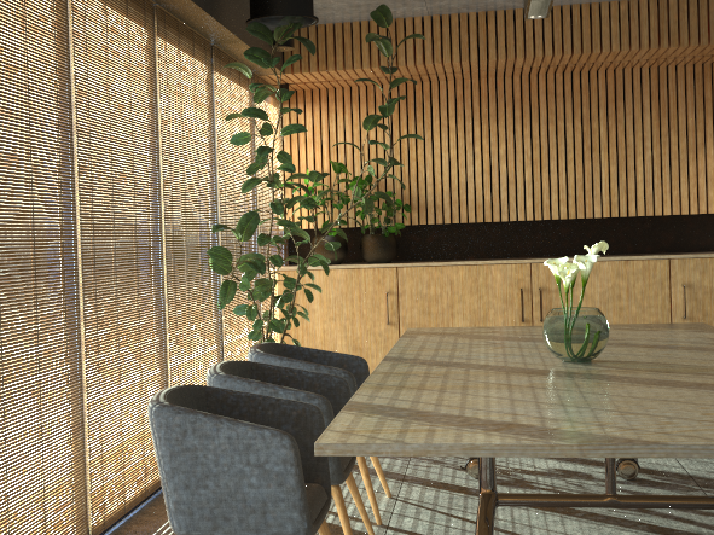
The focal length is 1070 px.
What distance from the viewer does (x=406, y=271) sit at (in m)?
10.3

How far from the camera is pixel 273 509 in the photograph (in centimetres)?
395

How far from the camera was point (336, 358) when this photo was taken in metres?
6.34

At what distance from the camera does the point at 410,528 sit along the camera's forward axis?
567cm

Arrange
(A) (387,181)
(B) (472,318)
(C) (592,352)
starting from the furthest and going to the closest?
1. (A) (387,181)
2. (B) (472,318)
3. (C) (592,352)

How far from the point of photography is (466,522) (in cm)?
577

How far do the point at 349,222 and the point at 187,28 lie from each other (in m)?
3.82

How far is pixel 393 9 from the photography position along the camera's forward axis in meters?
9.30

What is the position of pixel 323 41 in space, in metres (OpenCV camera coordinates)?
(-0.31, -2.06, 9.78)

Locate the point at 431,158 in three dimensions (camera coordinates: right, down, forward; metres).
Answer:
(0.74, -1.09, 10.83)

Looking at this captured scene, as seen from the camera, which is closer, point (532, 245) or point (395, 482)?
point (395, 482)

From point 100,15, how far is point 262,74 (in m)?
4.13

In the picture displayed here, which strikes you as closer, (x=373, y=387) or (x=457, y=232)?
(x=373, y=387)

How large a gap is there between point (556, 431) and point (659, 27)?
7039 mm

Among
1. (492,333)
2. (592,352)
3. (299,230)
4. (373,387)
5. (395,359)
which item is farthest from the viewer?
(299,230)

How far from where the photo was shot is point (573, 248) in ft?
35.8

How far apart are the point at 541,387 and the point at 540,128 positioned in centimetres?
683

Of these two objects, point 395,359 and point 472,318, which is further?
point 472,318

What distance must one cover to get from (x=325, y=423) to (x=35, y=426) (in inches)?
51.4

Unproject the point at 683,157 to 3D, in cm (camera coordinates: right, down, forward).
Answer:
(310, -105, 1056)

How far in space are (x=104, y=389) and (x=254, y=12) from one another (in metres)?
3.08

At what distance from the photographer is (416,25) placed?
9.68 metres

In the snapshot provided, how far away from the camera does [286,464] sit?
392 cm
